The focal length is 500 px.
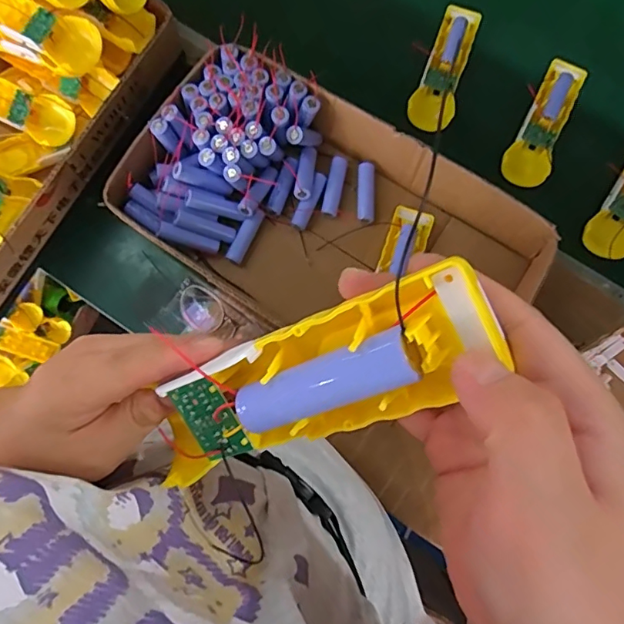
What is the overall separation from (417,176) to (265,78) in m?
0.188

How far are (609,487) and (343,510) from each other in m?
0.235

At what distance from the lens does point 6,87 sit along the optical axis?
1.808 ft

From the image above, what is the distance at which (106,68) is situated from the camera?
541mm

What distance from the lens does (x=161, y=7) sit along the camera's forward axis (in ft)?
1.712

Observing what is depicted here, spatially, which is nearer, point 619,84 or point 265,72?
point 265,72

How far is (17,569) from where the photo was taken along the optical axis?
0.527 feet

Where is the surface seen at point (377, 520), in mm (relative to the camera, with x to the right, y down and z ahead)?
(50, 160, 383)

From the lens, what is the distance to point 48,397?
7.76 inches

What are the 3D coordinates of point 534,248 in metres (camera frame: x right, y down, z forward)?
(0.231, -0.066, 0.518)

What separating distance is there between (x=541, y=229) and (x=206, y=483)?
15.87 inches

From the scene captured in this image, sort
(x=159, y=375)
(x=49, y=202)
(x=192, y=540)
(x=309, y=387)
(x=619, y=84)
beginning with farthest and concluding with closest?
1. (x=619, y=84)
2. (x=49, y=202)
3. (x=192, y=540)
4. (x=159, y=375)
5. (x=309, y=387)

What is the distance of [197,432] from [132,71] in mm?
450

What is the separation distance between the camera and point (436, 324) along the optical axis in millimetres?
156

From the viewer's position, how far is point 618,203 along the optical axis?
0.546 m

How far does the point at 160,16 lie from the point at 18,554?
1.754ft

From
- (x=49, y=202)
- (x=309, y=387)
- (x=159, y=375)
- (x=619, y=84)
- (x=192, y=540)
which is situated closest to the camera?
(x=309, y=387)

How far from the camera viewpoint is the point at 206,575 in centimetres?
22.4

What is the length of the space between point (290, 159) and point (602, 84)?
2.062 feet

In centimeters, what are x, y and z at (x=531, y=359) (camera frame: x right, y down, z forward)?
(6.6, 1.4, 15.0)

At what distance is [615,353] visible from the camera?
475 mm

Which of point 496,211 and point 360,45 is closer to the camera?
point 496,211

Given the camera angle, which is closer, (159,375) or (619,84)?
(159,375)
